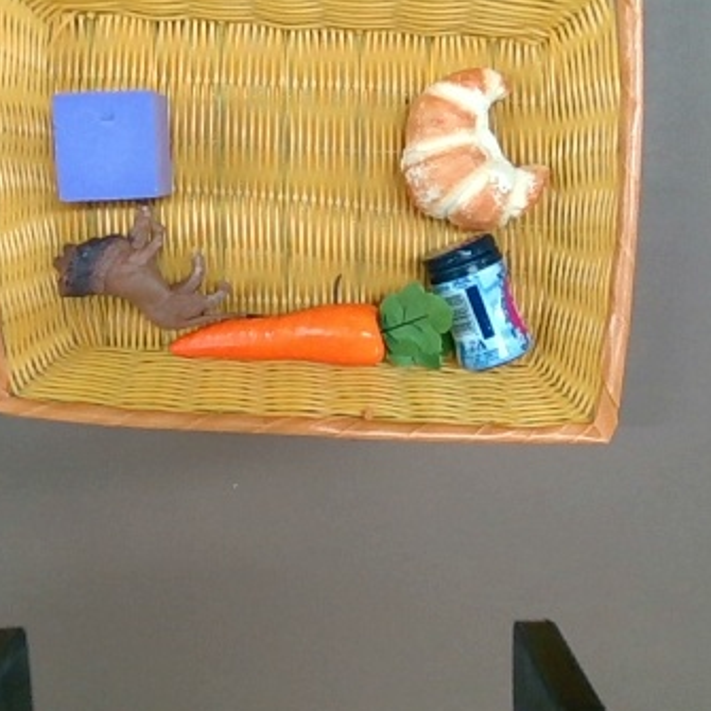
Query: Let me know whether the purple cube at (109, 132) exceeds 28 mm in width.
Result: yep
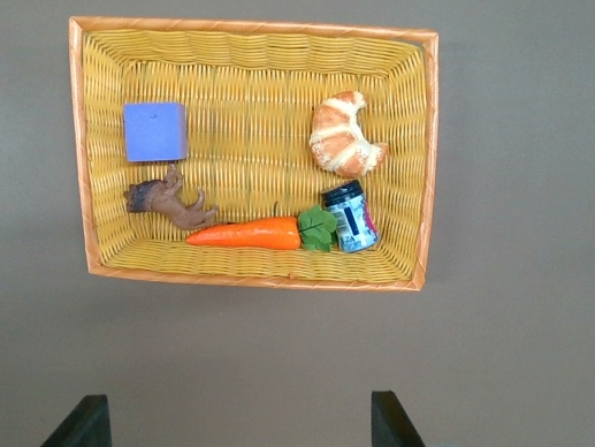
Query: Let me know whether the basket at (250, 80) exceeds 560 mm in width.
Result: nope
